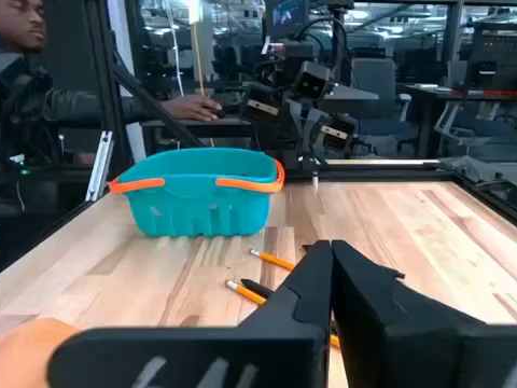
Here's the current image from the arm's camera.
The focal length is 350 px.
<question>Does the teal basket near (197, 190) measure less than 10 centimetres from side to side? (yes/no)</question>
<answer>No</answer>
